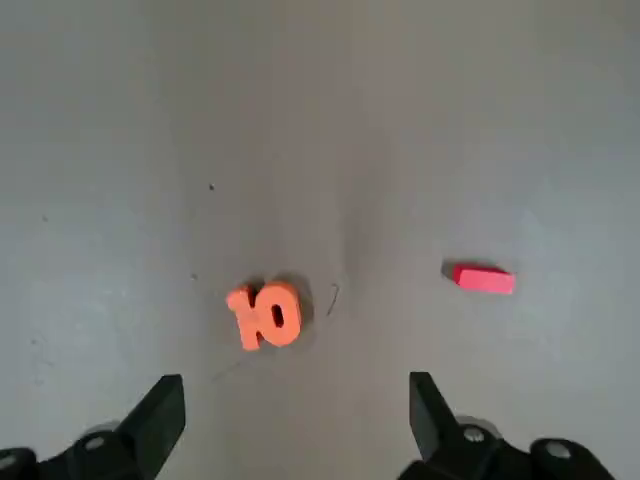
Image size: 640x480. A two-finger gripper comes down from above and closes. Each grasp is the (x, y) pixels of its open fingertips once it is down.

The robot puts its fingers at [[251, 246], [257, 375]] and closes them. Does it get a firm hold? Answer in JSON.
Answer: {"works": true}

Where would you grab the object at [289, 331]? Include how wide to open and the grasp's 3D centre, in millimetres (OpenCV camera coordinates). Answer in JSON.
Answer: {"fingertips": [[216, 321], [318, 304]], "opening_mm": 64, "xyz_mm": [-33, 43, 236]}

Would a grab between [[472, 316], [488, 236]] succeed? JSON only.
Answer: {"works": true}

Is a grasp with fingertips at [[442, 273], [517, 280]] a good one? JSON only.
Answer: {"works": true}

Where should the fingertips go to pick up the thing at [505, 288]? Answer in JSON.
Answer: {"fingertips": [[475, 304], [485, 249]]}

